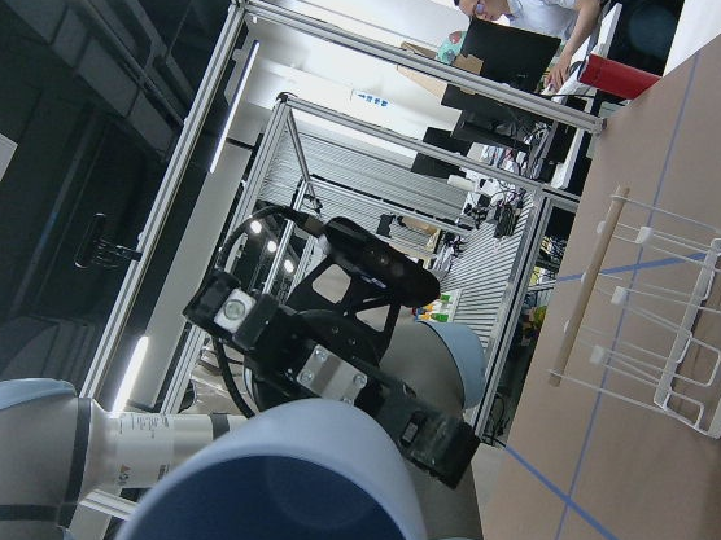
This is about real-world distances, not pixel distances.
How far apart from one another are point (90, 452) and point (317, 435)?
1.127 feet

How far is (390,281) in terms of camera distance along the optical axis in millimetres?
399

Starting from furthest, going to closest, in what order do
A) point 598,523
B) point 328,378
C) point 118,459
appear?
point 598,523 > point 118,459 > point 328,378

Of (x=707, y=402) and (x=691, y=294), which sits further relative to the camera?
(x=691, y=294)

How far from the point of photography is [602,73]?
120.9cm

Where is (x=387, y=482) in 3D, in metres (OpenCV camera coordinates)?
(0.006, 0.051, 0.145)

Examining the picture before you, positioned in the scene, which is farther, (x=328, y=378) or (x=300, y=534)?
(x=328, y=378)

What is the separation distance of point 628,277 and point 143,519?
96.5cm

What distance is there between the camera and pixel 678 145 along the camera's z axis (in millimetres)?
968

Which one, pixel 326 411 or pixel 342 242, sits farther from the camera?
pixel 342 242

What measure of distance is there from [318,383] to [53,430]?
0.20 meters

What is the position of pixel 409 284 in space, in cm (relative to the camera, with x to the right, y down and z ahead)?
(3.3, 1.0, 40.1)

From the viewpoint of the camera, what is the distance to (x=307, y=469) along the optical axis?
0.23 meters

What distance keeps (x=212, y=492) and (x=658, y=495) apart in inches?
26.65

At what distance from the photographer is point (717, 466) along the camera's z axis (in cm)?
61.8

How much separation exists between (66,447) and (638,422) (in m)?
0.69

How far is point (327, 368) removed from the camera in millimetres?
336

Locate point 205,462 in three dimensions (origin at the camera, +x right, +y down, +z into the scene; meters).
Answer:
(-0.037, 0.046, 0.144)

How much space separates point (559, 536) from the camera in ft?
2.98

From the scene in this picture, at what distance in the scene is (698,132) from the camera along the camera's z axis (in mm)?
914

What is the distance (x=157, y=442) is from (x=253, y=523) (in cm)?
27.1

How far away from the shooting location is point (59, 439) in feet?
1.34

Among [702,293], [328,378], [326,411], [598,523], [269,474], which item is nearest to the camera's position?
[326,411]
